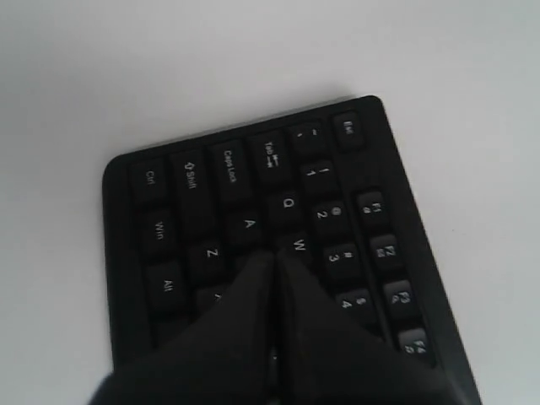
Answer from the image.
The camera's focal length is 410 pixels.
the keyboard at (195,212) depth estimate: 188 millimeters
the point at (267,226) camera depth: 185 millimeters
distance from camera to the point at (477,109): 212 millimeters
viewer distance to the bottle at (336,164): bottle not visible
